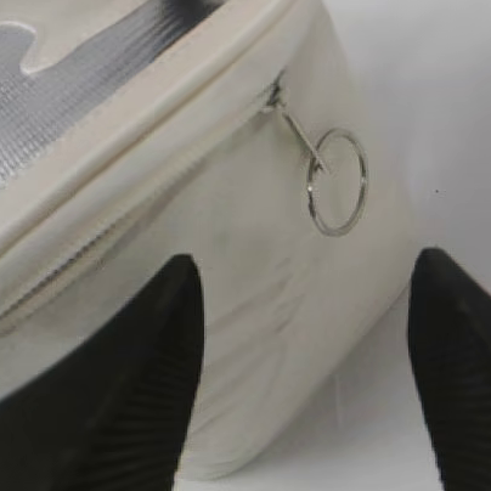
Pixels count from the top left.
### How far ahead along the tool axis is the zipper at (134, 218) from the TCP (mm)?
Still 12mm.

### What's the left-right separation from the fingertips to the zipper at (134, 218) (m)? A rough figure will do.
It's 0.04m to the left.

